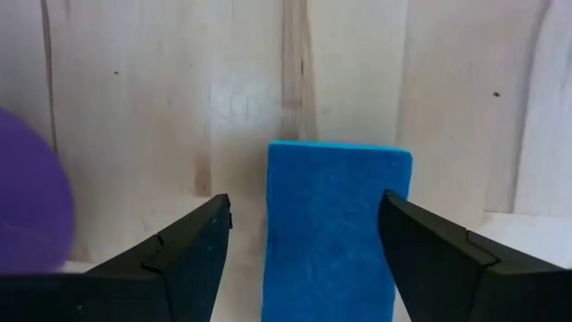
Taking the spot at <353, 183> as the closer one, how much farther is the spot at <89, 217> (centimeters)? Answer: 3.1 centimetres more distance.
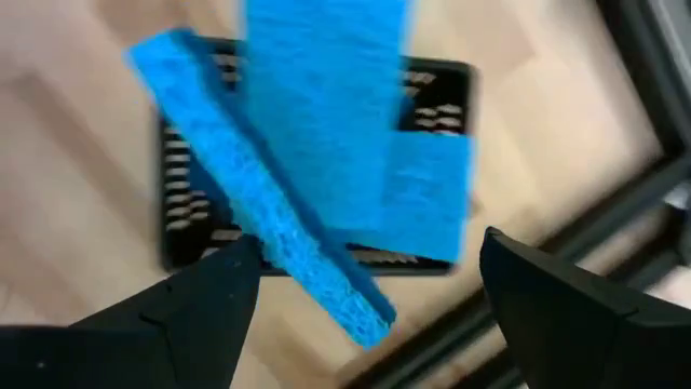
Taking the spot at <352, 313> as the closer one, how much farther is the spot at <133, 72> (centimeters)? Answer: 7.9 centimetres more distance.
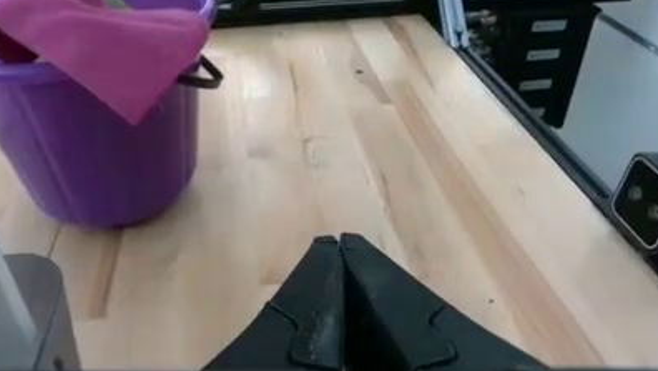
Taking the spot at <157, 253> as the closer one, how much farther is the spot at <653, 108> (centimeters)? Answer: 179.6 centimetres more distance.
